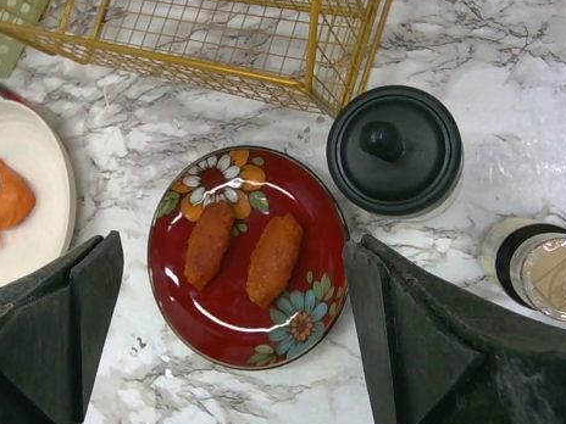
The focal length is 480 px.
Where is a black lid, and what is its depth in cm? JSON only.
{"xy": [394, 141], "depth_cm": 19.1}
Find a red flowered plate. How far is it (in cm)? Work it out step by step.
Location: (238, 334)
Edges: (247, 148), (247, 368)
Span in the image = 368 - 148 = 220 px
Real span ~ 15.8 cm
Distance = focal length * real span / span in the image = 480 * 15.8 / 220 = 34.5 cm
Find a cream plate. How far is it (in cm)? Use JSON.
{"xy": [4, 129], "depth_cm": 46.6}
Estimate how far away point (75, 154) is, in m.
0.44
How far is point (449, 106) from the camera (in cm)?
31.7
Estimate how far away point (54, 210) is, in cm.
43.9
